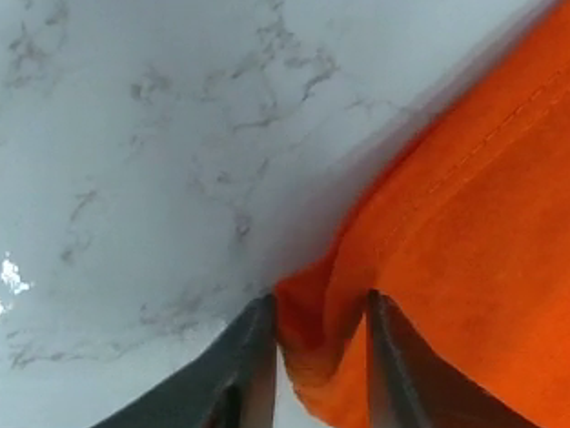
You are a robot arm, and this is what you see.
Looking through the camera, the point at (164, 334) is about 147 mm away.
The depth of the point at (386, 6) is 128 mm.
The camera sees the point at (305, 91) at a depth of 131 mm.
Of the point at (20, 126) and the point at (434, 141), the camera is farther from the point at (434, 141).
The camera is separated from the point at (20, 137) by 119 mm.
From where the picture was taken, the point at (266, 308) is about 133 mm away.
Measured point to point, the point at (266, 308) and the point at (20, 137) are 52 mm apart.
